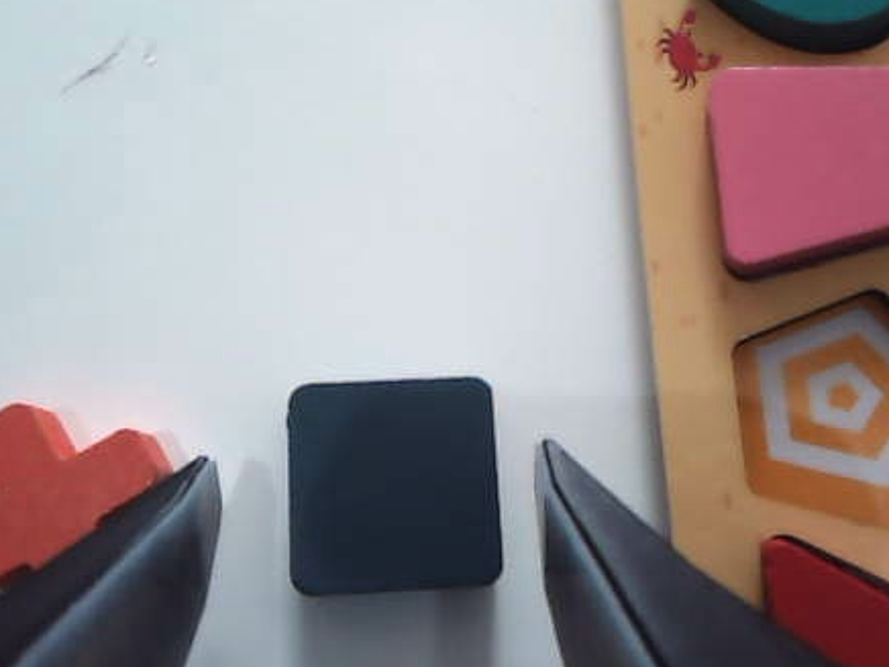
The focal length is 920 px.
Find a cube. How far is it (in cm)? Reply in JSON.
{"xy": [396, 482], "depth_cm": 13.5}
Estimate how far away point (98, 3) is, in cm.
18.3
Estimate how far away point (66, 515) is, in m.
0.15
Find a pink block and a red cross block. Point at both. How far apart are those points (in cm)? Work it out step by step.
Pink block: pixel (832, 168), depth ≈ 15.4 cm
Red cross block: pixel (41, 494), depth ≈ 14.8 cm
Offset in the image plane ≈ 13.9 cm
Depth offset = 15.4 - 14.8 = 0.6 cm
Total distance = sqrt(offset in the image plane^2 + depth offset^2) = sqrt(13.9^2 + 0.6^2) = 13.9 cm
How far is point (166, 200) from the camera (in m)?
0.17
